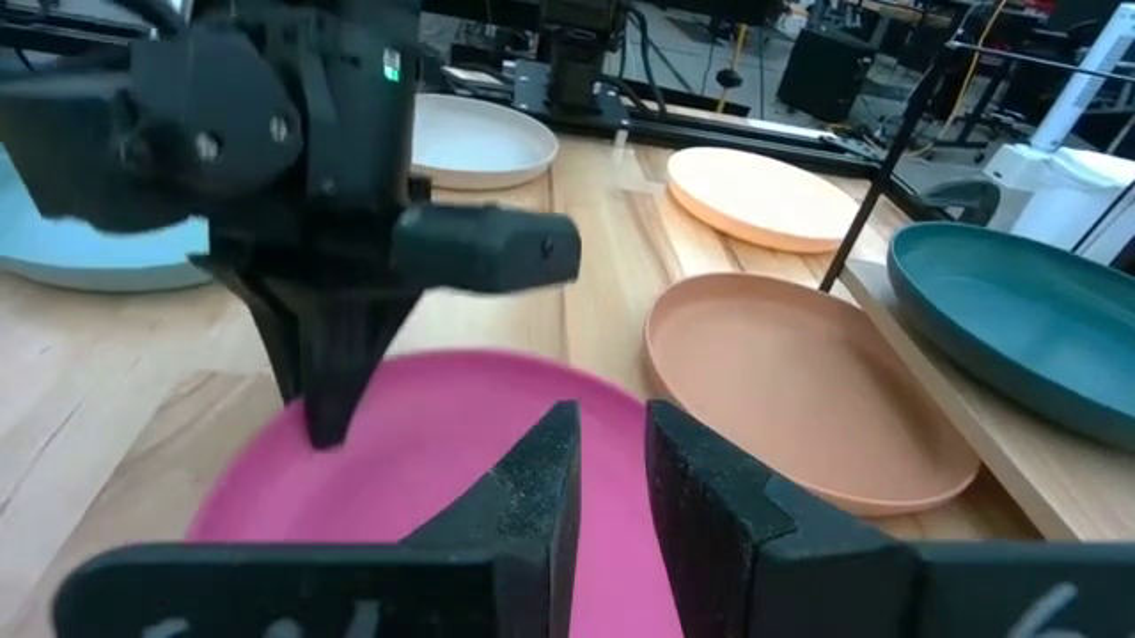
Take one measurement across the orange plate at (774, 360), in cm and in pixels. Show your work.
True size ≈ 19.1 cm
Edge pixels: (668, 290), (963, 487)
Apparent size = √((963 - 668)² + (487 - 290)²) = 355 px
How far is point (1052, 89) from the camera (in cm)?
337.5
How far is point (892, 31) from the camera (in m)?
3.654
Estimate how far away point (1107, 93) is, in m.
3.294
